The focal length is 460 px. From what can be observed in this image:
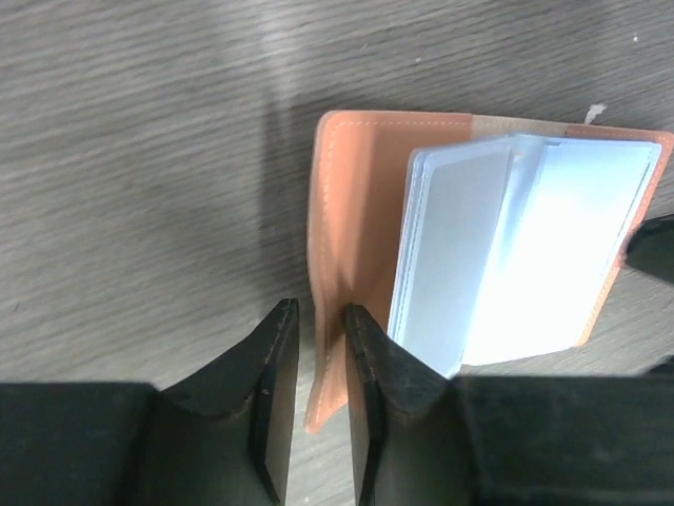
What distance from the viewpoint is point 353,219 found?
0.140 metres

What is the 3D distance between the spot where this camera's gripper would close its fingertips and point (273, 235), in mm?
28

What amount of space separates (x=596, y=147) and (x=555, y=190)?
0.067 ft

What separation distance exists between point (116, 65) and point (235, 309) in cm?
8.0

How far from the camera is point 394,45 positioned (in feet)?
0.434

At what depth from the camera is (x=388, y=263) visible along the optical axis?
0.148 m

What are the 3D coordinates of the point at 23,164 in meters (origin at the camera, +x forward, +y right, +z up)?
(0.112, -0.079, 0.022)

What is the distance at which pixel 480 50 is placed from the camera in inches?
5.62

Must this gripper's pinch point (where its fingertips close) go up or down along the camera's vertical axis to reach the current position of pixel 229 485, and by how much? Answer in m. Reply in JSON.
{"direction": "down", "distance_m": 0.018}

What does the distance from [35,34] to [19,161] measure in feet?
0.100

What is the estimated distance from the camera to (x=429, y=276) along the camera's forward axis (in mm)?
143

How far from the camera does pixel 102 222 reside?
12.4cm

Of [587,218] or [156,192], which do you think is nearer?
[156,192]

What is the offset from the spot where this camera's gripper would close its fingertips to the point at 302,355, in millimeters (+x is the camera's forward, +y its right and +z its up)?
(21, -7, -20)

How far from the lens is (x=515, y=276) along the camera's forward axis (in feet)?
0.601

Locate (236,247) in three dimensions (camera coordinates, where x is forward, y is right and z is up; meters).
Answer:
(0.142, -0.032, 0.002)

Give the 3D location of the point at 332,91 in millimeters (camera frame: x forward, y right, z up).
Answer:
(132, -1, 47)

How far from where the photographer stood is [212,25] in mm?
113

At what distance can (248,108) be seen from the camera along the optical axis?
12.5 cm

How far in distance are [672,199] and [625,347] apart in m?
0.088

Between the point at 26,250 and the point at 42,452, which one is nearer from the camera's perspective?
the point at 42,452

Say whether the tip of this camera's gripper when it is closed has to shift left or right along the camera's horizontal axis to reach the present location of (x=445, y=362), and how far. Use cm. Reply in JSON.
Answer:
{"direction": "right", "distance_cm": 4.8}

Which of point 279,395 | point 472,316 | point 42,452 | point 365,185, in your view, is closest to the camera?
point 42,452

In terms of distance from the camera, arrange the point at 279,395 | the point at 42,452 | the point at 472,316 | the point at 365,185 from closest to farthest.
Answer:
the point at 42,452 → the point at 279,395 → the point at 365,185 → the point at 472,316

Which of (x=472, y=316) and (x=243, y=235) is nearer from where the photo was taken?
(x=243, y=235)

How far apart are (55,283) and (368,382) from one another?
95mm
